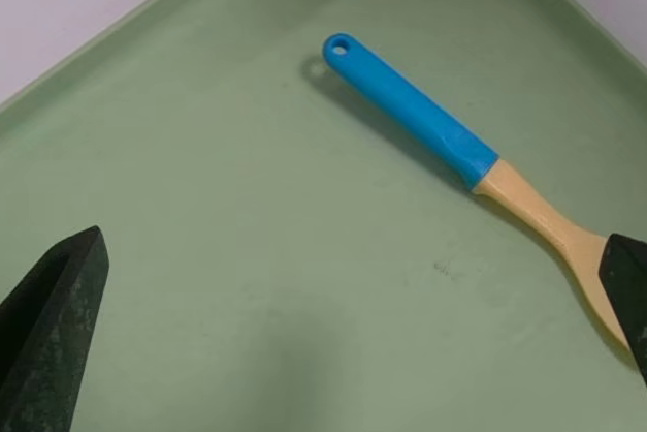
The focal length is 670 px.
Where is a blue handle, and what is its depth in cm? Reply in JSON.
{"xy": [455, 145], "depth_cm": 24.4}
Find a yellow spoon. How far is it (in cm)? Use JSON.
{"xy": [488, 173], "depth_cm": 24.3}
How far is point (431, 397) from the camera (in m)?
0.24
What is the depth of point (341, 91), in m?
0.27
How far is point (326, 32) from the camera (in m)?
0.27
